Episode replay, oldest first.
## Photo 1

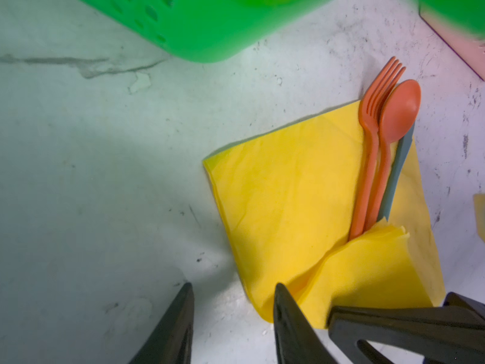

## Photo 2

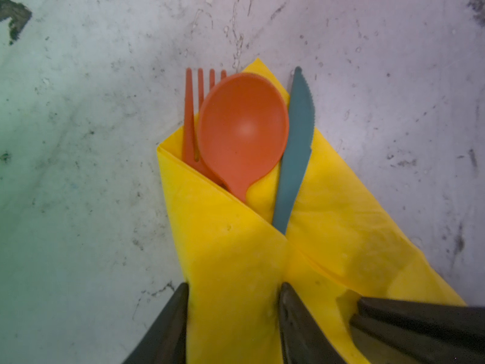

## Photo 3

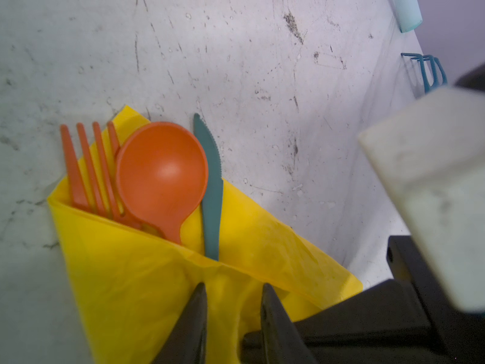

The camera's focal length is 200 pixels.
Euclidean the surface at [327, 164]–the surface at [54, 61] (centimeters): 18.1
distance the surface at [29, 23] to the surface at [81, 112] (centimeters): 4.0
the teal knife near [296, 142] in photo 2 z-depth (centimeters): 9.9
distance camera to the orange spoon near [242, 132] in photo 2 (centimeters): 9.2
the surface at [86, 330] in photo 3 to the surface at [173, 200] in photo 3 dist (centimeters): 5.7
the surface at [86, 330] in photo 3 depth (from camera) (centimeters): 7.8
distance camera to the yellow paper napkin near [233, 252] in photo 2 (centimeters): 8.7
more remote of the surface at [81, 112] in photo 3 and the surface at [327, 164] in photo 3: surface at [327, 164] in photo 3
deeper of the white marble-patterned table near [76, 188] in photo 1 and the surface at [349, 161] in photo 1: surface at [349, 161] in photo 1
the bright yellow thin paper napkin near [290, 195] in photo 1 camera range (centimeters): 12.1
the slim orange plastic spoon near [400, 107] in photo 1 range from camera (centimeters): 15.7
